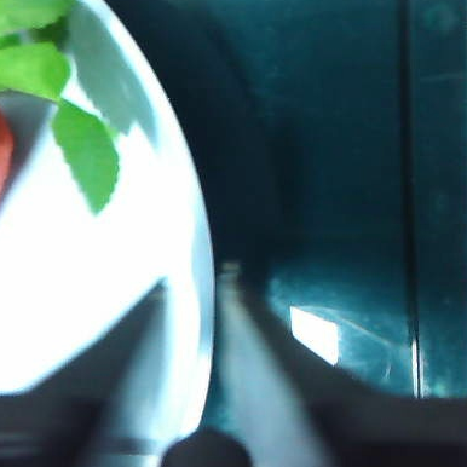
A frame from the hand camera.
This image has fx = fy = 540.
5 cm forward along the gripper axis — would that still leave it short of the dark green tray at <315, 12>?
No.
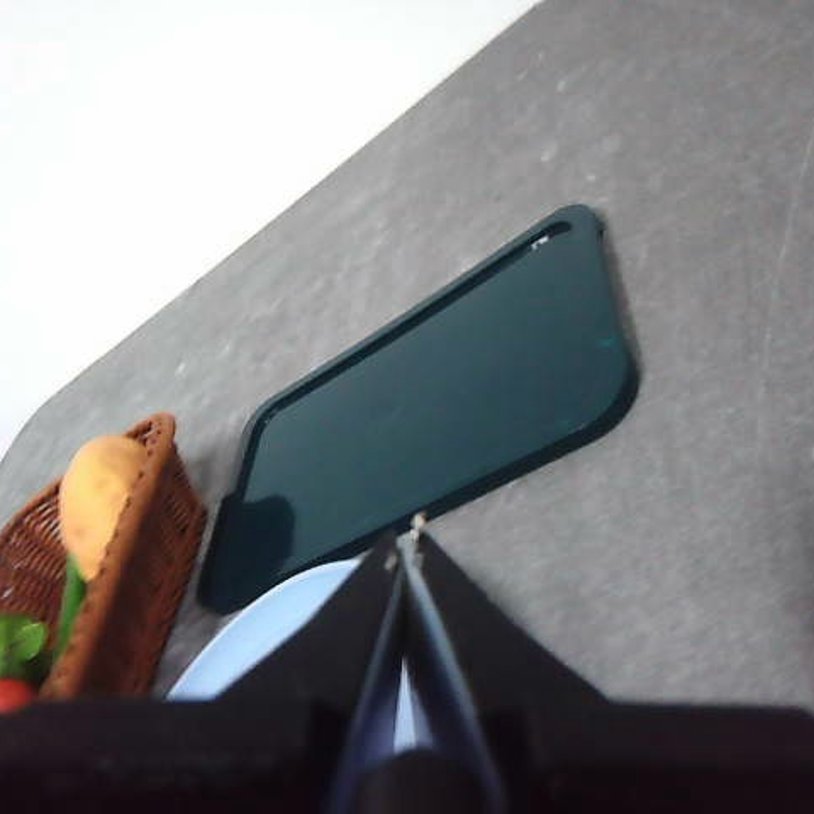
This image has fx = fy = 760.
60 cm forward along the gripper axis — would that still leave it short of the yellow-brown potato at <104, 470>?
No.
